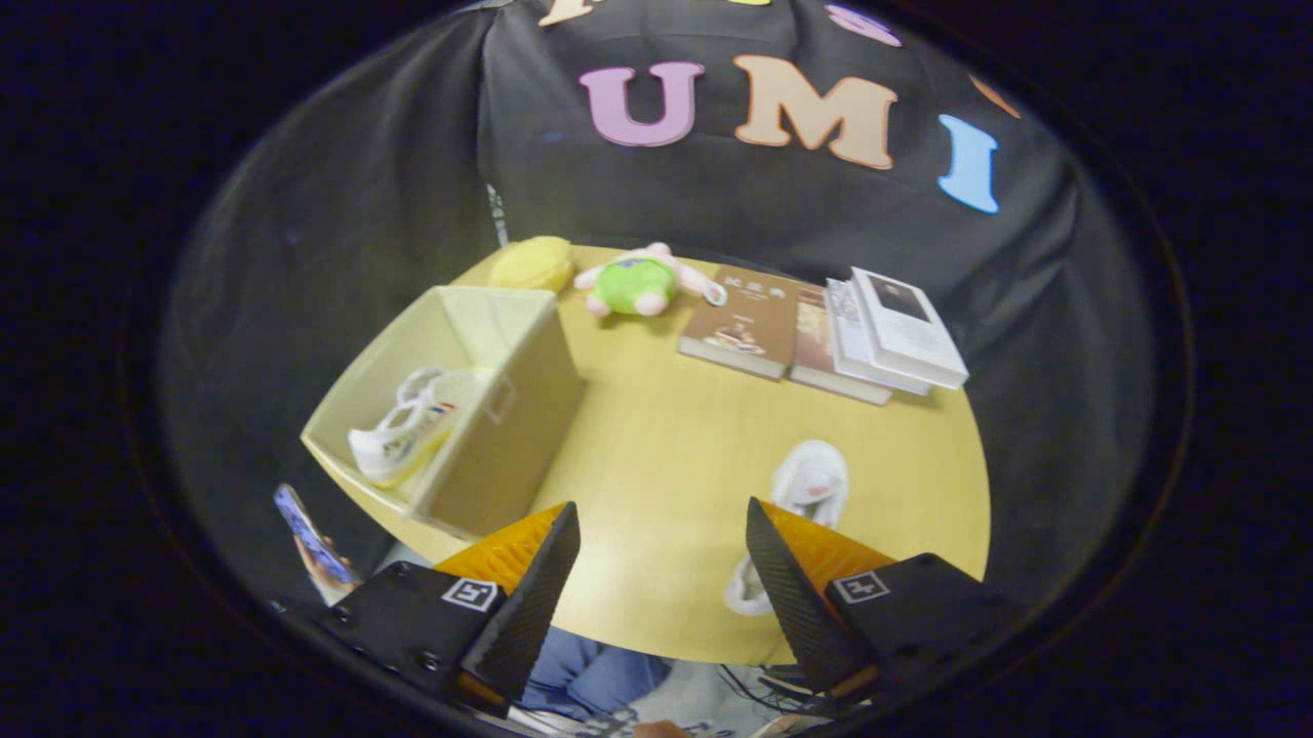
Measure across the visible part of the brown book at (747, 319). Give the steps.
Actual span ≈ 16.8 cm
Endpoints: (697, 305), (793, 333)
Span in pixels = √((793 - 697)² + (333 - 305)²) = 100 px
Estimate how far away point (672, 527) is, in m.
0.330
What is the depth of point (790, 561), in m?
0.087
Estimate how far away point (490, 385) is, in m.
0.247
